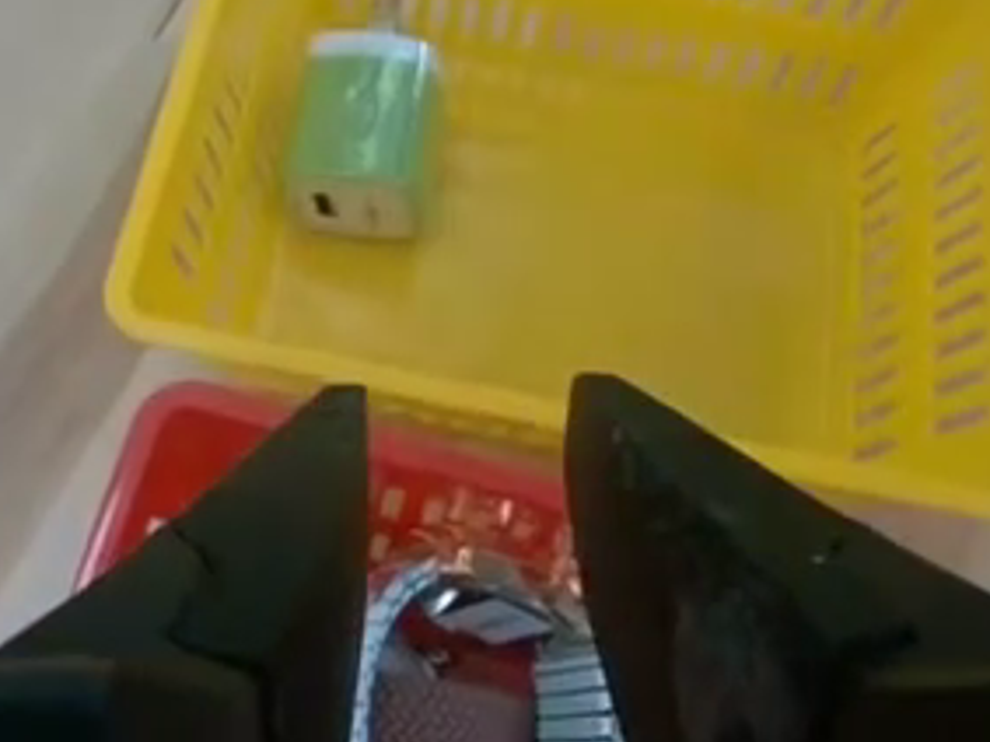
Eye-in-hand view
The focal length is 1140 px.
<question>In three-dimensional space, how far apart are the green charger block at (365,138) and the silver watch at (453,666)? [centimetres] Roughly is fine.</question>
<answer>It comes to 10cm.</answer>
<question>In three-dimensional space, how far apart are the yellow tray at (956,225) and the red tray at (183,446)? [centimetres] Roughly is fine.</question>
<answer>It comes to 15cm.</answer>
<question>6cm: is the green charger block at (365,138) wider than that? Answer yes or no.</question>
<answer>No.</answer>
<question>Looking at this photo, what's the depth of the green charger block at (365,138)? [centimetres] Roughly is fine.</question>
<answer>The camera is 22cm from the green charger block at (365,138).</answer>
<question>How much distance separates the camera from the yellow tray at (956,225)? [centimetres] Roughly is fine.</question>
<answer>It's roughly 21cm from the lens.</answer>
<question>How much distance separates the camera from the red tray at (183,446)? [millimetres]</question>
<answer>It's 175mm away.</answer>
